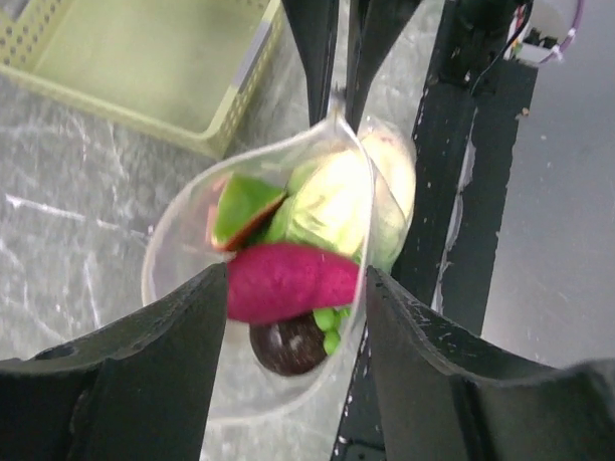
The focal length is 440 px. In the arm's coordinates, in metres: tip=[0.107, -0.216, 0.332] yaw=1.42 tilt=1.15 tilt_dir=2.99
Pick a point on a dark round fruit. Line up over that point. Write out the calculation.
Dark round fruit: pixel (287, 342)
Spot straight below the gripper: (306, 302)
Error right in the image ~ -0.014 m
Error up in the image ~ -0.025 m
Image right, in the arm's axes = (cos(yaw), sin(yaw)) = (cos(1.42), sin(1.42)) = (0.150, 0.989)
Image up, in the arm's axes = (-sin(yaw), cos(yaw)) = (-0.989, 0.150)
Move = error right * image right + error up * image up = -0.014 * (0.150, 0.989) + (-0.025) * (-0.989, 0.150) = (0.023, -0.018) m
Target = tip + move = (0.107, -0.216) + (0.023, -0.018) = (0.130, -0.234) m
Distance to move = sqrt(0.023**2 + (-0.018)**2) = 0.029 m
Lined up before moving (within 0.02 m)? 0.029 >= 0.02, so no
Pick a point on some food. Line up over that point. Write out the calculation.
Food: pixel (289, 279)
Spot straight below the gripper: (306, 302)
Error right in the image ~ -0.010 m
Error up in the image ~ 0.014 m
Image right, in the arm's axes = (cos(yaw), sin(yaw)) = (cos(1.42), sin(1.42)) = (0.150, 0.989)
Image up, in the arm's axes = (-sin(yaw), cos(yaw)) = (-0.989, 0.150)
Move = error right * image right + error up * image up = -0.010 * (0.150, 0.989) + 0.014 * (-0.989, 0.150) = (-0.015, -0.008) m
Target = tip + move = (0.107, -0.216) + (-0.015, -0.008) = (0.092, -0.224) m
Distance to move = sqrt((-0.015)**2 + (-0.008)**2) = 0.017 m
Lined up before moving (within 0.02 m)? 0.017 < 0.02, so yes
